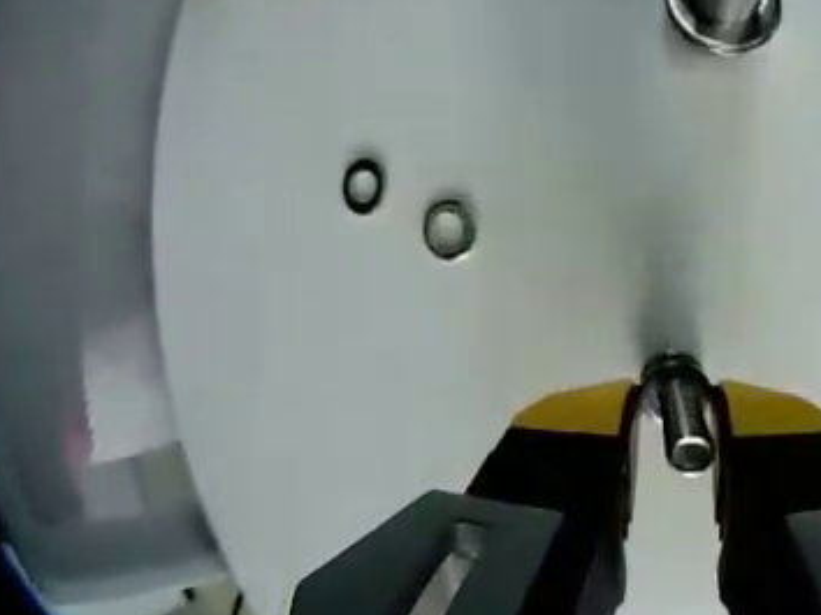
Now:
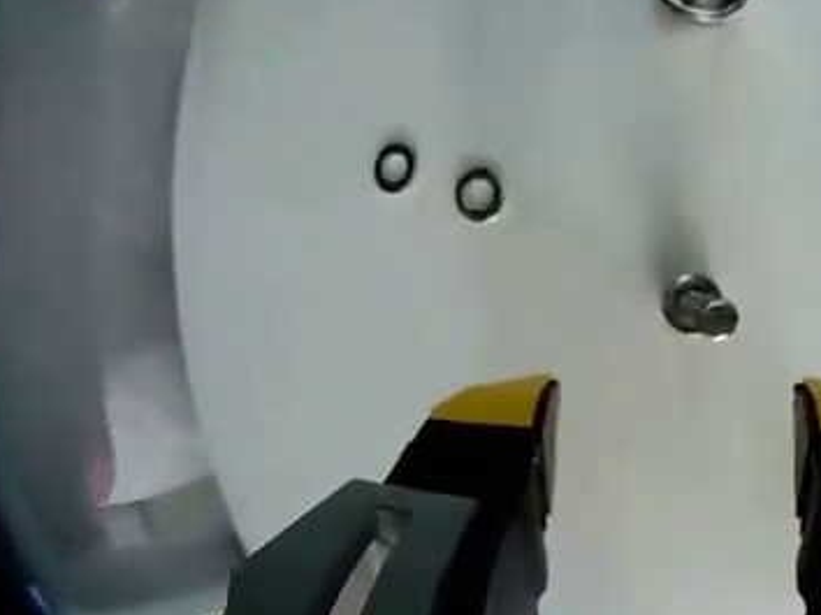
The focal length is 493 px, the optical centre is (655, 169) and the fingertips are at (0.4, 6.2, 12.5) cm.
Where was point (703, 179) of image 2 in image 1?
[700, 237]
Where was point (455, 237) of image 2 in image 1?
[422, 273]
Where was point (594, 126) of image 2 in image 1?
[583, 164]
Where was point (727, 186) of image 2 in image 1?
[725, 247]
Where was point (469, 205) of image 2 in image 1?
[436, 240]
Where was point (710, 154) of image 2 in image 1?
[711, 209]
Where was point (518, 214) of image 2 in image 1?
[489, 255]
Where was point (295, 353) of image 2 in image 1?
[263, 365]
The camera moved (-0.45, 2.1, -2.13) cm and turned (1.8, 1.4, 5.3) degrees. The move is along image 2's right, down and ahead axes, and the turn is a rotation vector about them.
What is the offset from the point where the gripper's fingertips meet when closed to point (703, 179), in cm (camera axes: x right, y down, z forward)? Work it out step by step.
In image 1: (700, 237)
Lens distortion: small
Without the rotation = (700, 237) rotated by (-1.8, -1.4, -5.3) degrees = (695, 249)
Shift in y = 249 - 179 = 70 px
Pixels from centre = 249 - 169 = 80 px
Depth = (focal length * move down - pixels from centre * move ahead) / shift = (493 * 2.1 - 80 * (-2.13)) / 70 = (1035.3 - (-170.4)) / 70 = 1205.7 / 70 = 17.2 cm
Right of the camera = (x - centre x) * depth / focal length = (703 - 655) * 17.2 / 493 = 1.7 cm
Down from the camera = (y - centre y) * depth / focal length = (179 - 169) * 17.2 / 493 = 0.3 cm
From the fingertips = (right, down, depth) - fingertips = (1.7, 0.3, 17.2) - (0.4, 6.2, 12.5) = (1.3, -5.9, 4.7) cm
Would closing now pinch that exact spot? no
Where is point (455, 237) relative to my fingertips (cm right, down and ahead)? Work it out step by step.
In image 1: (422, 273)
Lens distortion: too large to triangulate
Depth ~ 16.5 cm
Right of the camera ~ -7.1 cm
Down from the camera ~ 2.4 cm
From the fingertips = (right, down, depth) - fingertips = (-7.1, 2.4, 16.5) - (0.4, 6.2, 12.5) = (-7.5, -3.8, 4.0) cm
Would closing now pinch that exact spot? no
